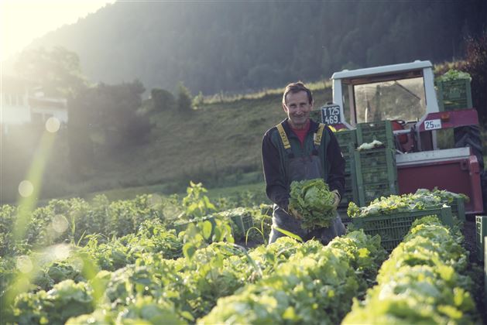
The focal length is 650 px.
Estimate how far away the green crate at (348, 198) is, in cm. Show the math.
Endpoints: (339, 202), (358, 202)
Real size ≈ 28.1 cm
Size in the image = 358 - 339 = 19 px
Depth = focal length * real size / size in the image = 650 * 28.1 / 19 = 961.3 cm
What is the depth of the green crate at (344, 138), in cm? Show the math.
Endpoints: (336, 138), (356, 138)
Real size ≈ 30.3 cm
Size in the image = 356 - 336 = 20 px
Depth = focal length * real size / size in the image = 650 * 30.3 / 20 = 984.8 cm
